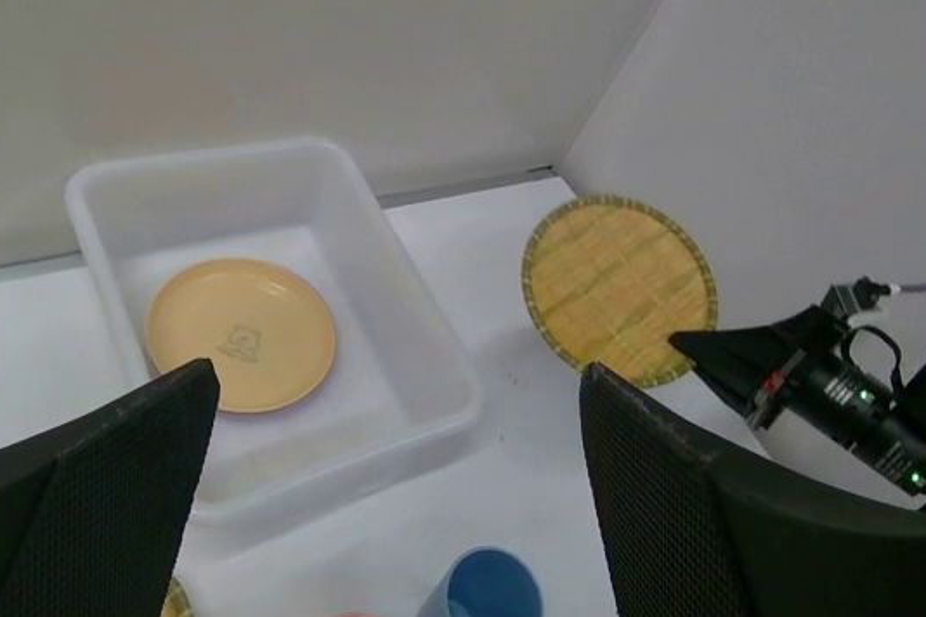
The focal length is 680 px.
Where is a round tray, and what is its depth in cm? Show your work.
Location: (616, 278)
Edge pixels: (531, 238), (682, 328)
Span in the image = sqrt((682 - 531)**2 + (328 - 238)**2) = 176 px
Actual span ~ 15.0 cm
Distance = focal length * actual span / span in the image = 680 * 15.0 / 176 = 58.0 cm
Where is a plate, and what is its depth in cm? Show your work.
Location: (250, 314)
Edge pixels: (167, 284), (320, 380)
Span in the image = sqrt((320 - 167)**2 + (380 - 284)**2) = 181 px
Actual span ~ 19.6 cm
Distance = focal length * actual span / span in the image = 680 * 19.6 / 181 = 73.6 cm
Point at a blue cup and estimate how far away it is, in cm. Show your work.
Location: (484, 612)
Edge pixels: (422, 609), (541, 601)
Span in the image = sqrt((541 - 422)**2 + (609 - 601)**2) = 119 px
Actual span ~ 10.3 cm
Distance = focal length * actual span / span in the image = 680 * 10.3 / 119 = 58.9 cm
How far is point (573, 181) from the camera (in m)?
1.126
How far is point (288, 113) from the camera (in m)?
0.756
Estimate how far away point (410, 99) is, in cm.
83.2
